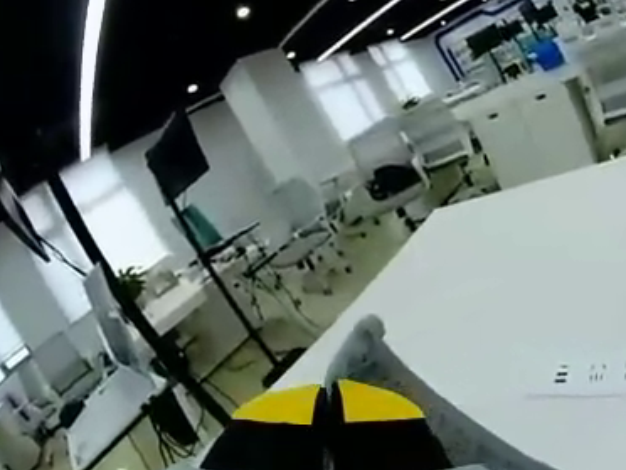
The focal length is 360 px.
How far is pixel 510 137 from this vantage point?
7.158ft

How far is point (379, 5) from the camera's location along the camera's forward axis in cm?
429.8

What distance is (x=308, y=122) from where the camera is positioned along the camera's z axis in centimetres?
432.2

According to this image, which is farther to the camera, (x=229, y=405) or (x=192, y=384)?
(x=229, y=405)

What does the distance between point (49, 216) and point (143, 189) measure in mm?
1319

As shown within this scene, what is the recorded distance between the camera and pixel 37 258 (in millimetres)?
3359

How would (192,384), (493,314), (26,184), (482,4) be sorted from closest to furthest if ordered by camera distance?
(493,314) → (192,384) → (26,184) → (482,4)

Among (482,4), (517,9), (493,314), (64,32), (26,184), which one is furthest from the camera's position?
(482,4)

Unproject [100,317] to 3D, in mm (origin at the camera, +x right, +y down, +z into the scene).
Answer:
(-516, 203, 736)

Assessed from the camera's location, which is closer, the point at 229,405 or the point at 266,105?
the point at 229,405

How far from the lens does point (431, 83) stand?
5017mm

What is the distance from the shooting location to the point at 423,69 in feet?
16.457

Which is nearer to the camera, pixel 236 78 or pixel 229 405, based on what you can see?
pixel 229 405

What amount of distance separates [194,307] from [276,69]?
3.433 meters

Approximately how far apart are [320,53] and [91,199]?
12.657ft

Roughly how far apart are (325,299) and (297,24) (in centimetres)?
332.6

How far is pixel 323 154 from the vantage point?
170.33 inches

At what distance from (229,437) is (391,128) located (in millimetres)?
2857

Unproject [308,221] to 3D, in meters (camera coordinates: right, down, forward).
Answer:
(-0.039, -0.131, 3.441)

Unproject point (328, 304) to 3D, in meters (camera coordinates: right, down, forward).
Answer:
(0.123, 0.532, 2.714)

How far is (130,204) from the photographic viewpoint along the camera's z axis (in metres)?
4.029

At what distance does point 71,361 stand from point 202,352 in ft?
4.261

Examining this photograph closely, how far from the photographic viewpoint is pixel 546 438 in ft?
0.806
